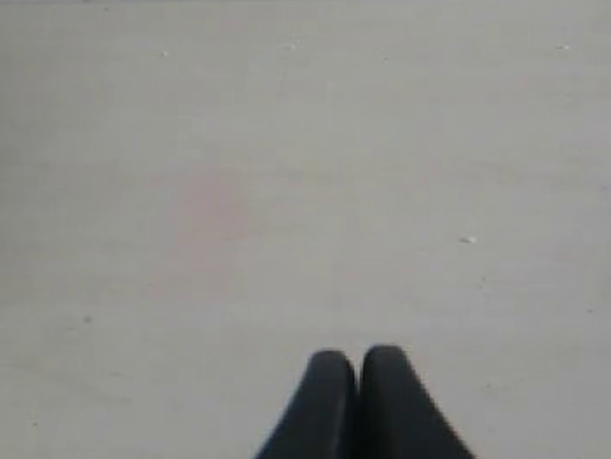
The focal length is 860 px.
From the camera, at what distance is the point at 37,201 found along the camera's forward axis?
1.553 ft

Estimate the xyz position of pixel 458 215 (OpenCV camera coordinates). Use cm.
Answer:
(7.8, -0.7, 43.7)

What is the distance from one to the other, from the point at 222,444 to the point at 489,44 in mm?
362

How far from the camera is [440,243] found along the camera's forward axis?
421mm

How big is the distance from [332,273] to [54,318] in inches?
5.01

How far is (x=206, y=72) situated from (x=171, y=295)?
8.72 inches

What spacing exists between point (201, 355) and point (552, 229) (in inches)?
7.16

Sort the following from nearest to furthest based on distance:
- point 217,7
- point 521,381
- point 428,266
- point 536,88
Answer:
1. point 521,381
2. point 428,266
3. point 536,88
4. point 217,7

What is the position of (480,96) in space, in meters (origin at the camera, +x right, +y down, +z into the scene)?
(0.110, -0.083, 0.529)

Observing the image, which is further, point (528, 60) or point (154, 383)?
point (528, 60)

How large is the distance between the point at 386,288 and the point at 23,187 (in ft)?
0.711

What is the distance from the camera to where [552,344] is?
0.364 meters

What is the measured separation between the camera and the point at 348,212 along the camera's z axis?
0.446m

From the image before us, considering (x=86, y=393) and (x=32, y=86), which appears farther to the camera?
(x=32, y=86)

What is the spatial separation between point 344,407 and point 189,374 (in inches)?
10.90

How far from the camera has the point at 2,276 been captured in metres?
0.427

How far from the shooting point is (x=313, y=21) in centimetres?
63.2

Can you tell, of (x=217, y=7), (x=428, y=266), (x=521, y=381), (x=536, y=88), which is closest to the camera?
(x=521, y=381)

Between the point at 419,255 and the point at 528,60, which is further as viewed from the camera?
the point at 528,60

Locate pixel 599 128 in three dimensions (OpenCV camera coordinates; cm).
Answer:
(17.2, -5.9, 49.2)

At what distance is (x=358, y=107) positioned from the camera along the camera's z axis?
530mm

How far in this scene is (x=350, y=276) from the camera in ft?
1.334

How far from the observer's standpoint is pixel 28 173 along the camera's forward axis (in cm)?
49.6
